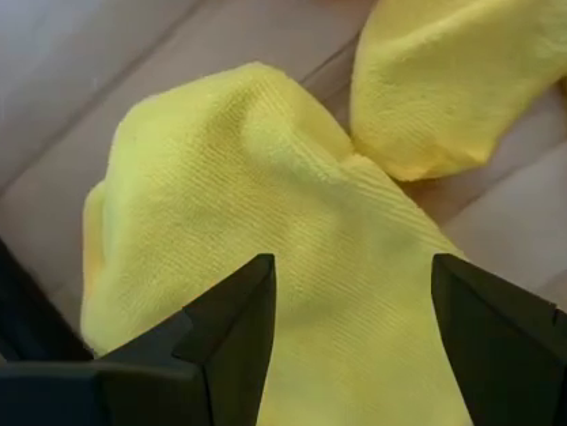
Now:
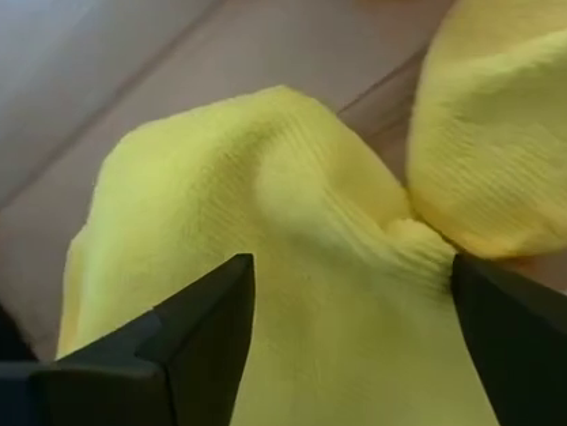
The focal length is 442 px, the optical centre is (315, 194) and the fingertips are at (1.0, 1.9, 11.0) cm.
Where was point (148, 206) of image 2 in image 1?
[160, 153]
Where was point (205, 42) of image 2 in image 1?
[190, 35]
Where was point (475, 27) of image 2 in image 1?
[391, 18]
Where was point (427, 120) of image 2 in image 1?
[362, 84]
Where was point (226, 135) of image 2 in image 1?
[217, 98]
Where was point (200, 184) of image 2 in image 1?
[199, 135]
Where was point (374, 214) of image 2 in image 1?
[332, 151]
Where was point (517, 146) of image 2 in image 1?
[424, 100]
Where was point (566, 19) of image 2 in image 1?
[449, 10]
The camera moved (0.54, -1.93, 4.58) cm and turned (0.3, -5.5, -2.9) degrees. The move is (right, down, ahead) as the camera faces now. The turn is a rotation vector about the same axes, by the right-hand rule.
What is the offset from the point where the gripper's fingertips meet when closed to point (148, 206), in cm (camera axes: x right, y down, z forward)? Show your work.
In image 1: (160, 153)
Lens distortion: small
Corrected for the turn = (160, 153) rotated by (-0.3, 5.5, 2.9) degrees = (208, 150)
Parallax in x = 208 - 148 = 60 px
Pixels from centre = 208 - 315 = -107 px
Depth = (focal length * move right - pixels from centre * move ahead) / parallax = (442 * 0.54 - (-107) * 4.58) / 60 = (238.68 - (-490.06)) / 60 = 728.74 / 60 = 12.1 cm
Right of the camera = (x - centre x) * depth / focal length = (148 - 315) * 12.1 / 442 = -4.6 cm
Down from the camera = (y - centre y) * depth / focal length = (206 - 194) * 12.1 / 442 = 0.3 cm
Offset = (right, down, depth) - fingertips = (-4.6, 0.3, 12.1) - (1.0, 1.9, 11.0) = (-5.6, -1.6, 1.1) cm
Would closing now pinch that exact spot? no
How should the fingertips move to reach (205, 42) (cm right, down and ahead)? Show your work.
In image 1: (190, 35)
Lens distortion: small
Corrected for the turn = (190, 35) rotated by (-0.3, 5.5, 2.9) degrees = (243, 36)
Parallax in x = 243 - 205 = 38 px
Pixels from centre = 243 - 315 = -72 px
Depth = (focal length * move right - pixels from centre * move ahead) / parallax = (442 * 0.54 - (-72) * 4.58) / 38 = (238.68 - (-329.76)) / 38 = 568.44 / 38 = 15.0 cm
Right of the camera = (x - centre x) * depth / focal length = (205 - 315) * 15.0 / 442 = -3.7 cm
Down from the camera = (y - centre y) * depth / focal length = (42 - 194) * 15.0 / 442 = -5.2 cm
Offset = (right, down, depth) - fingertips = (-3.7, -5.2, 15.0) - (1.0, 1.9, 11.0) = (-4.7, -7.1, 4.0) cm
Would closing now pinch that exact spot? no
